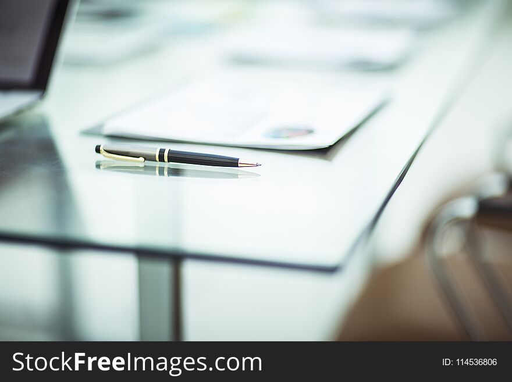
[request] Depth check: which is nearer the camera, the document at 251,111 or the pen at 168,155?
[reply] the pen
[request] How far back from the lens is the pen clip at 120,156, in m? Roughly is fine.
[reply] 0.76 m
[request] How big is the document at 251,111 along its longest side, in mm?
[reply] 268 mm
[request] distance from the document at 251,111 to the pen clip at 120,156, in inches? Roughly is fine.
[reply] 7 in
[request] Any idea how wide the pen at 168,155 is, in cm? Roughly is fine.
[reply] 1 cm
